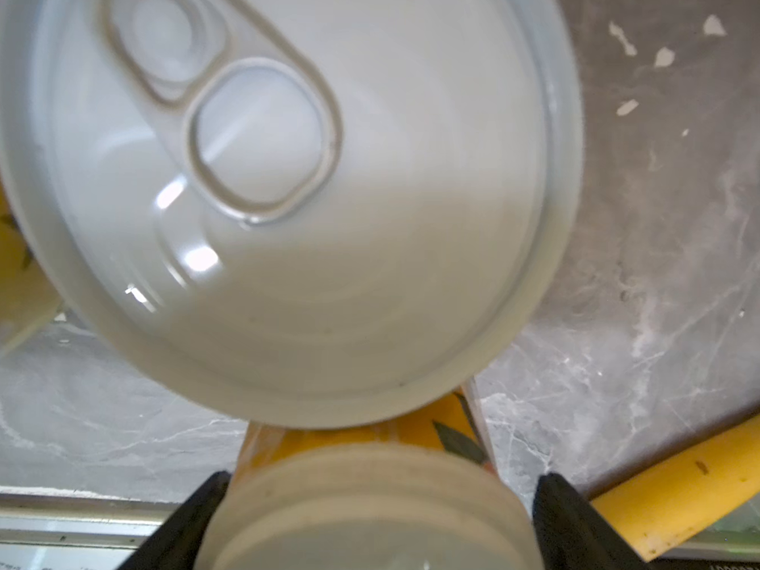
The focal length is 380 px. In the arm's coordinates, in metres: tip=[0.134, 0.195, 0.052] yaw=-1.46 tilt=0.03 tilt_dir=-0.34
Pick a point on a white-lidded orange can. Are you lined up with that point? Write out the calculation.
White-lidded orange can: at (368, 535)
Going straight down, the gripper lands at: (382, 361)
Gap right in the picture ~ -0.003 m
Gap up in the picture ~ 0.026 m (measured parallel to the ground, though from here the point appears below the landing spot)
Picture right, in the arm's axes = (cos(yaw), sin(yaw)) = (cos(-1.46), sin(-1.46)) = (0.111, -0.994)
Picture up, in the arm's axes = (-sin(yaw), cos(yaw)) = (0.994, 0.111)
Move = gap right * picture right + gap up * picture up = -0.003 * (0.111, -0.994) + 0.026 * (0.994, 0.111) = (0.026, 0.006) m
Goal = tip + move = (0.134, 0.195) + (0.026, 0.006) = (0.160, 0.201) m
Distance to move = sqrt(0.026**2 + 0.006**2) = 0.027 m
Lined up (within 0.02 m)? 0.027 >= 0.02, so no
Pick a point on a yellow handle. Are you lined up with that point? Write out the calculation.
Yellow handle: at (709, 464)
Going straight down, the gripper lands at: (382, 361)
Gap right in the picture ~ 0.127 m
Gap up in the picture ~ -0.039 m
Picture right, in the arm's axes = (cos(yaw), sin(yaw)) = (cos(-1.46), sin(-1.46)) = (0.111, -0.994)
Picture up, in the arm's axes = (-sin(yaw), cos(yaw)) = (0.994, 0.111)
Move = gap right * picture right + gap up * picture up = 0.127 * (0.111, -0.994) + (-0.039) * (0.994, 0.111) = (-0.025, -0.131) m
Goal = tip + move = (0.134, 0.195) + (-0.025, -0.131) = (0.109, 0.064) m
Distance to move = sqrt((-0.025)**2 + (-0.131)**2) = 0.133 m
Lined up (within 0.02 m)? 0.133 >= 0.02, so no
